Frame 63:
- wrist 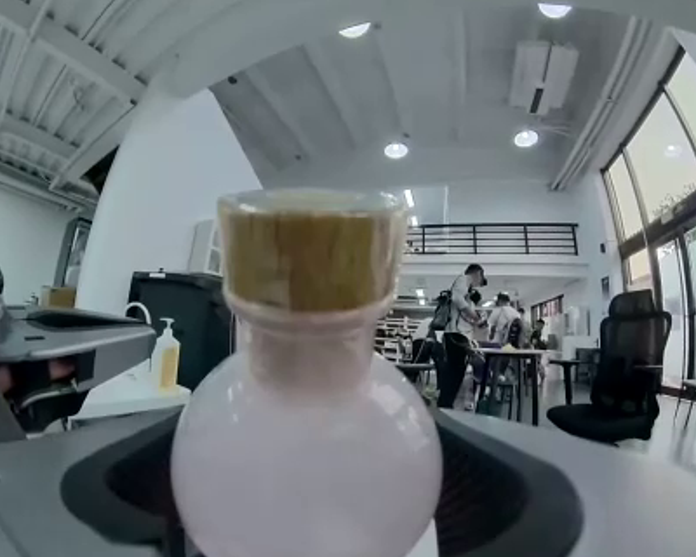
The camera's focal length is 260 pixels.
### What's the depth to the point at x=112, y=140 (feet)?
5.7 feet

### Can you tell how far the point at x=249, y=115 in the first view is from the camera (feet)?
17.5 feet

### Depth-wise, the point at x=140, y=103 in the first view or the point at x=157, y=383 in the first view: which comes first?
The point at x=157, y=383 in the first view

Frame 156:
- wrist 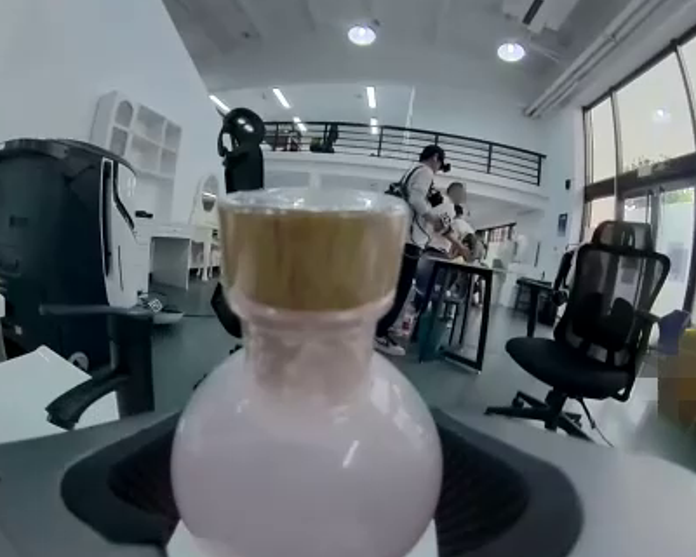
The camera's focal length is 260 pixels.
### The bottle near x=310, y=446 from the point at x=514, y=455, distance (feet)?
0.2 feet

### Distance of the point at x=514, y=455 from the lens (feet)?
0.2 feet

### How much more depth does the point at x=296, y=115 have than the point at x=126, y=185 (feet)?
15.6 feet

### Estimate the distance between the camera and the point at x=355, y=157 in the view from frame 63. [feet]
21.5 feet

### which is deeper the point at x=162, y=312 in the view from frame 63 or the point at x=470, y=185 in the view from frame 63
The point at x=470, y=185 in the view from frame 63

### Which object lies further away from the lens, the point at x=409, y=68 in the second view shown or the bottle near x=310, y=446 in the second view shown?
The point at x=409, y=68 in the second view shown

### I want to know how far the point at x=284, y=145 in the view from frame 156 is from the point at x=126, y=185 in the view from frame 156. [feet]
18.6 feet

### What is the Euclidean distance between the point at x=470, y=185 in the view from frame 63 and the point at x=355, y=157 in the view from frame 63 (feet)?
9.7 feet

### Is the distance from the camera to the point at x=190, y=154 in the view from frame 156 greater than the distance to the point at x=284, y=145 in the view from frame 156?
No

